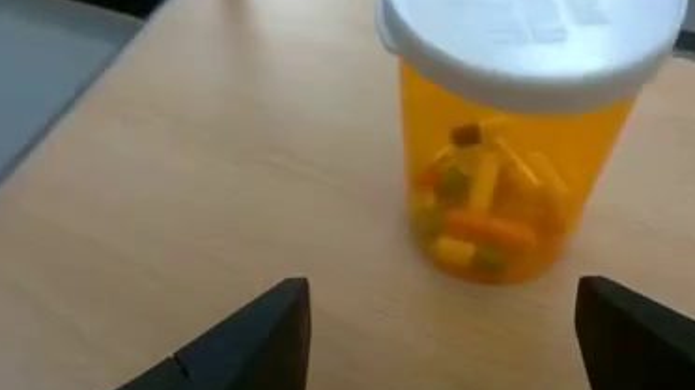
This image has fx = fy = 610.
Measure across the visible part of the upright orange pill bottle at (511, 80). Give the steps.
Actual size ≈ 4.1 cm
Edge pixels: (379, 10), (617, 136)
Size in pixels = √((617 - 379)² + (136 - 10)²) = 269 px
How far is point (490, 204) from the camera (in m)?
0.11
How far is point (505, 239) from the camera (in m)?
0.12
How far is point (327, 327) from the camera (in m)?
0.13
